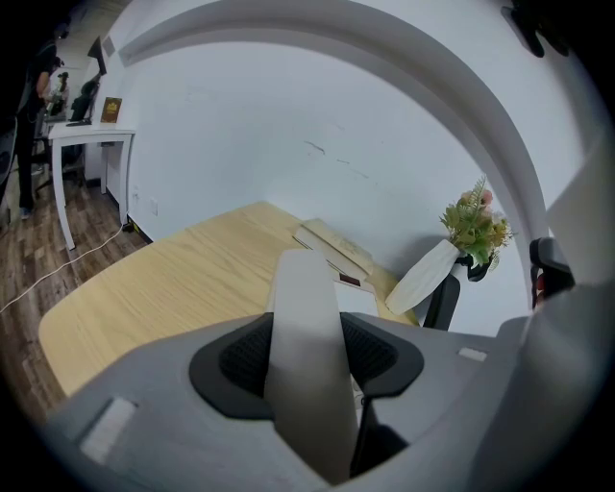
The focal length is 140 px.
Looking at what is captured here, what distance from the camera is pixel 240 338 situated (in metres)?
0.056

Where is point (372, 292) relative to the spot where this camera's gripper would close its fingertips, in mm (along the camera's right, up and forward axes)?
(91, -22, 98)

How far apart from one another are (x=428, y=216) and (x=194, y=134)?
104.6 cm

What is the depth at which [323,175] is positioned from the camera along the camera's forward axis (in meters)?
0.468

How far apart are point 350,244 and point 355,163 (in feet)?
0.894

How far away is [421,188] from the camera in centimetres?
42.6

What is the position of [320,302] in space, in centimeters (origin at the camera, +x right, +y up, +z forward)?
(0.8, -4.0, 9.6)

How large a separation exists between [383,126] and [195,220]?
0.901 metres

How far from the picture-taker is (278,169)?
0.483m

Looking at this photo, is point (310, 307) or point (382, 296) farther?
point (382, 296)

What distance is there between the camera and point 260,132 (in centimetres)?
43.6

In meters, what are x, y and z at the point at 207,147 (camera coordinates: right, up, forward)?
(-0.436, 0.415, 0.478)

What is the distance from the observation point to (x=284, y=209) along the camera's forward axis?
533 mm

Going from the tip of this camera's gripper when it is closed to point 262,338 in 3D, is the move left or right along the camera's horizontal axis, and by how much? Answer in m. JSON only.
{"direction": "left", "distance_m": 0.035}

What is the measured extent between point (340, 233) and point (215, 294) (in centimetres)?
41.2

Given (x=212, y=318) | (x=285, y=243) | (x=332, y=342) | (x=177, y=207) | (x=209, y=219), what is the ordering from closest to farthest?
(x=332, y=342), (x=212, y=318), (x=209, y=219), (x=285, y=243), (x=177, y=207)

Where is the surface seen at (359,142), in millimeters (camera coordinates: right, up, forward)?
(169, 337, 409)

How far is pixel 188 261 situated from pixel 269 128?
1.667 feet

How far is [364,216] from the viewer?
1.629 ft

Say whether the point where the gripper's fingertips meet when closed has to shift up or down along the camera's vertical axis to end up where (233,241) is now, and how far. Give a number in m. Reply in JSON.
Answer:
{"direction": "up", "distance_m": 0.058}

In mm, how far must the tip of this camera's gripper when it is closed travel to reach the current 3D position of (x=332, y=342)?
32

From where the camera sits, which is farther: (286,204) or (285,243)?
(286,204)

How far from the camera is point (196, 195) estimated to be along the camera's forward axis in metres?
0.570

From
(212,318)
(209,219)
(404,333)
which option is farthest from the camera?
(209,219)

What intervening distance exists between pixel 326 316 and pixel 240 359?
0.187 feet

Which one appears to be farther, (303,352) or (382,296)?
(382,296)

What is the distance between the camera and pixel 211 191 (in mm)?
551
